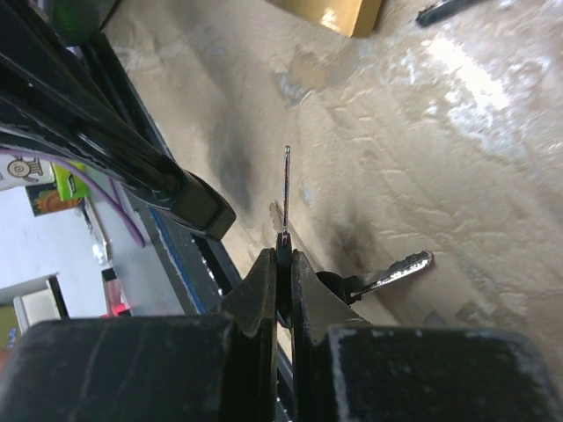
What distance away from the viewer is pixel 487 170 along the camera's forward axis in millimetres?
94

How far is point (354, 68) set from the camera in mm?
120

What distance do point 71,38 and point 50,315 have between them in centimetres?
226.9

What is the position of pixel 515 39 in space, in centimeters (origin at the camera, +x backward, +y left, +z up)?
(-8.1, -5.4, 4.2)

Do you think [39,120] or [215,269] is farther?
[215,269]

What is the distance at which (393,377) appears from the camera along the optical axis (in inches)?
1.21

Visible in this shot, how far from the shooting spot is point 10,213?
2.10m

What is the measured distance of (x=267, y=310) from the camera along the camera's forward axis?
0.276 ft

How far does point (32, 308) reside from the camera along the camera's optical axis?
2063 millimetres

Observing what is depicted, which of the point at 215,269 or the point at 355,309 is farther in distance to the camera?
the point at 215,269

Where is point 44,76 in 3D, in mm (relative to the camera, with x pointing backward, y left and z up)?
(-124, 89, 51)

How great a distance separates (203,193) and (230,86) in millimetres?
64

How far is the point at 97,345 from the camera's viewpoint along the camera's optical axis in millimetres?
32

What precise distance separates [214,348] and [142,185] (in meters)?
0.14

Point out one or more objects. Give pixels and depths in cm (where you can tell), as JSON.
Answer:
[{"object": "key", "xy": [287, 189]}, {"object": "padlock", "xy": [340, 14], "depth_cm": 10.2}]

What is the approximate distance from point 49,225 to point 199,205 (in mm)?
2496

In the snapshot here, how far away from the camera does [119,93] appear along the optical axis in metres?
0.37

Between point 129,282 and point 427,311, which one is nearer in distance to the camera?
point 427,311
